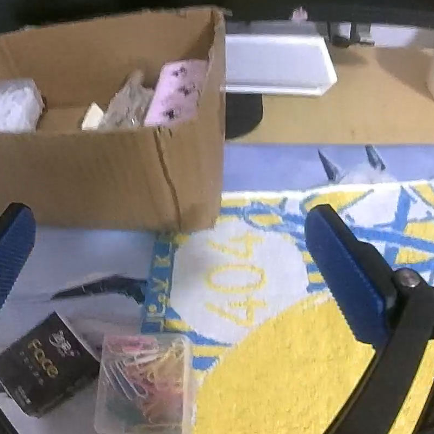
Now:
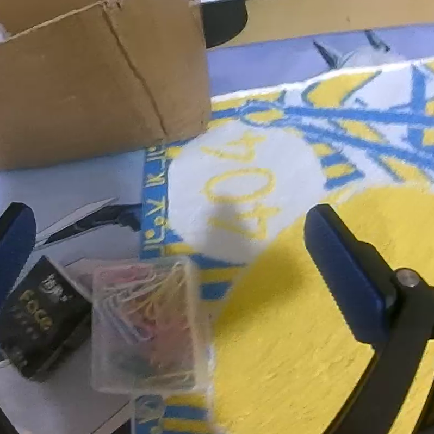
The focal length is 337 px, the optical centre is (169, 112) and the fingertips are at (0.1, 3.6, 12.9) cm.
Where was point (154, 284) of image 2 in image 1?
[156, 355]
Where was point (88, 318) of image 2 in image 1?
[91, 372]
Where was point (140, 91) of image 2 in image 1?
[167, 192]
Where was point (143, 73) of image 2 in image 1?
[176, 183]
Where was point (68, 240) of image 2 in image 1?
[76, 299]
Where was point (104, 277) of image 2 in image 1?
[112, 342]
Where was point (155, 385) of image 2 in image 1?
[145, 432]
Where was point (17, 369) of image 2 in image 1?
[18, 404]
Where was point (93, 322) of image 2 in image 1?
[99, 378]
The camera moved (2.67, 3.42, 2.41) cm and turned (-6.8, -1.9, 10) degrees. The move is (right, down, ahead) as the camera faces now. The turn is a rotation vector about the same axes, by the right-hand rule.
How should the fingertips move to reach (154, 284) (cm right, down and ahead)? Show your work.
Match in image 1: (156, 355)
Lens distortion: too large to triangulate
Depth by eye ≈ 14.0 cm
Right of the camera ≈ -0.7 cm
Down from the camera ≈ 7.9 cm
Offset = (right, down, depth) - fingertips = (-0.7, 7.9, 14.0) - (0.1, 3.6, 12.9) = (-0.8, 4.3, 1.1) cm
Between the fingers? no
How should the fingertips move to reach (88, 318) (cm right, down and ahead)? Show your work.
Match in image 1: (91, 372)
Lens distortion: too large to triangulate
Depth by eye ≈ 14.6 cm
Right of the camera ≈ -4.2 cm
Down from the camera ≈ 10.6 cm
Offset = (right, down, depth) - fingertips = (-4.2, 10.6, 14.6) - (0.1, 3.6, 12.9) = (-4.3, 7.0, 1.7) cm
Between the fingers? no
